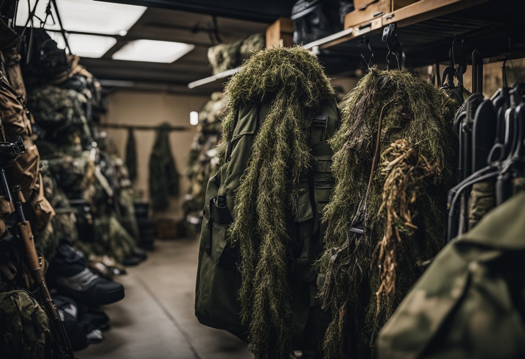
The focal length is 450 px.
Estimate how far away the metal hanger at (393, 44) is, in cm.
189.9
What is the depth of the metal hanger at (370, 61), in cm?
208.4
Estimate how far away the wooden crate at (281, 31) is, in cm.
357.0
